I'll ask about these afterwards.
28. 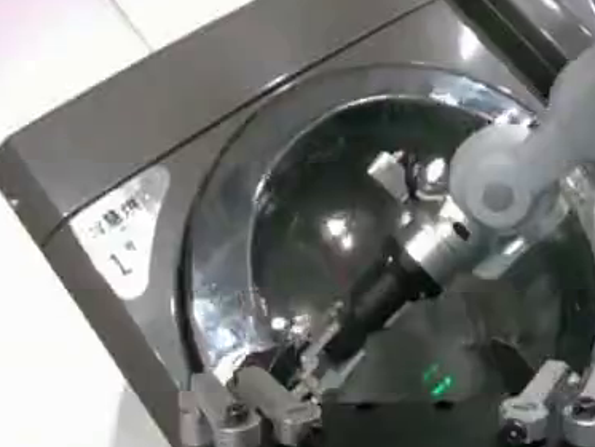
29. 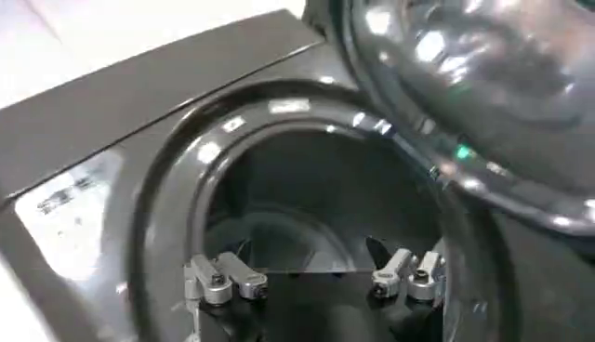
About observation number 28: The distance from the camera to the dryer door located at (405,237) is 43.6 cm.
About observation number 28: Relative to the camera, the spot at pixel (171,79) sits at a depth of 70.2 cm.
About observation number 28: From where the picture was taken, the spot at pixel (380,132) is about 68.3 cm away.
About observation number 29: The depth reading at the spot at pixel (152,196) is 40.4 cm.
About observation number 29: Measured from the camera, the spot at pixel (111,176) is 40.2 cm away.
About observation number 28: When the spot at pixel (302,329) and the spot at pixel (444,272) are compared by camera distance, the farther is the spot at pixel (302,329).
